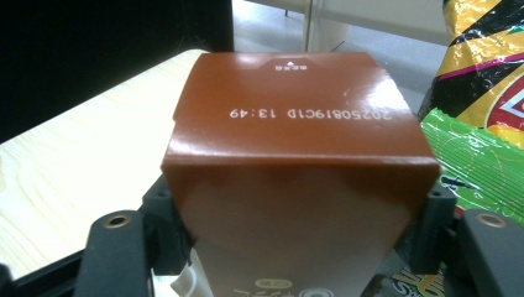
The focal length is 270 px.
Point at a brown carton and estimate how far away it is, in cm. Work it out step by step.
Location: (297, 167)
Edge pixels: (163, 175), (438, 175)
Size in the image = 438 − 163 = 275 px
Real size ≈ 5.8 cm
Distance = focal length × real size / size in the image = 270 × 5.8 / 275 = 5.7 cm
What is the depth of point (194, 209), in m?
0.065
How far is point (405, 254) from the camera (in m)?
0.077
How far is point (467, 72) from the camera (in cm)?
12.2
